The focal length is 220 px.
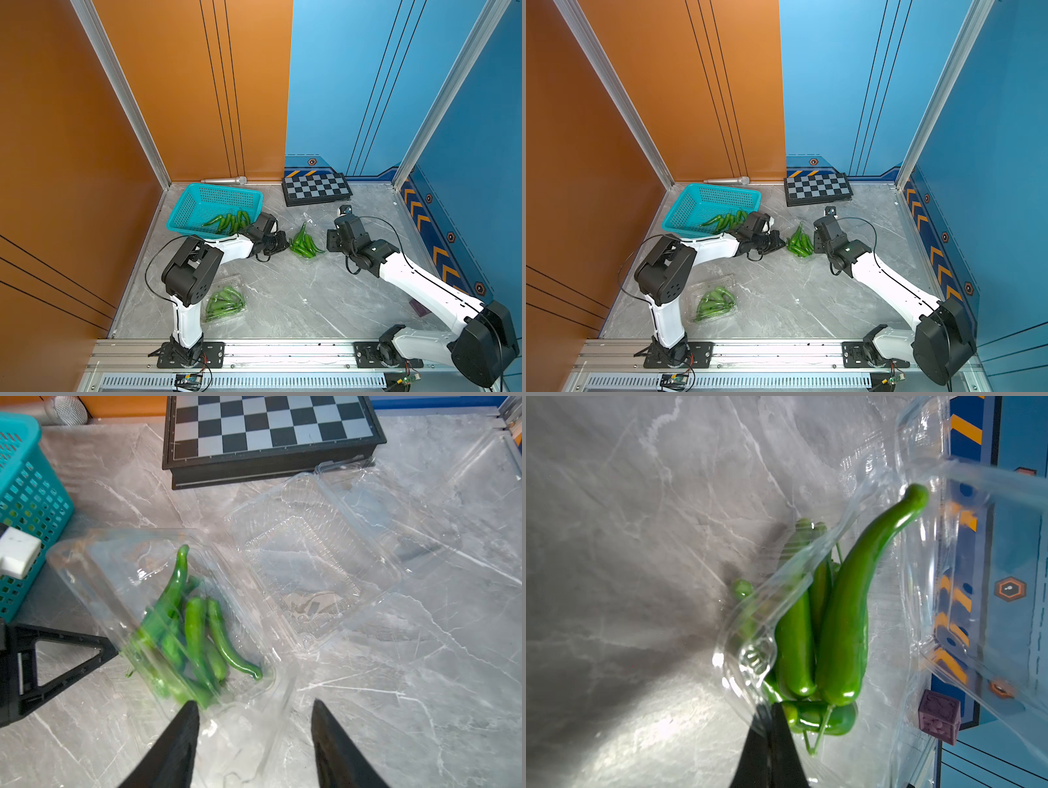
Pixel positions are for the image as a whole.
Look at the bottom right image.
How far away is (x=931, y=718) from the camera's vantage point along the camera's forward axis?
0.442 metres

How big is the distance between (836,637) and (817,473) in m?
0.119

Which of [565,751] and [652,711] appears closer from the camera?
[565,751]

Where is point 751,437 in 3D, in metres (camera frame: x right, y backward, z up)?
(-0.020, -0.125, 0.083)

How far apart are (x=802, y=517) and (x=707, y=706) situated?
0.128 m

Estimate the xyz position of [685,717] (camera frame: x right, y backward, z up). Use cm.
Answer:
(-5.1, -10.9, -5.9)

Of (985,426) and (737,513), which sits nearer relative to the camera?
(737,513)

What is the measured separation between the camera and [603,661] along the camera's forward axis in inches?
3.24

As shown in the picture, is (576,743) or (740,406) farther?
(740,406)

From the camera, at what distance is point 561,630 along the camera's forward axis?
0.239ft

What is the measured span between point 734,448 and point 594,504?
2.85 inches

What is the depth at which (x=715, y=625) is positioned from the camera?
117 mm

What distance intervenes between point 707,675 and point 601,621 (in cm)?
5.5

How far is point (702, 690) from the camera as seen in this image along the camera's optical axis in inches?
4.51

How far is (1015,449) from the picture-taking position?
470 mm

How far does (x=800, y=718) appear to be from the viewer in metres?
0.118

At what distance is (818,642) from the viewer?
12.9 cm
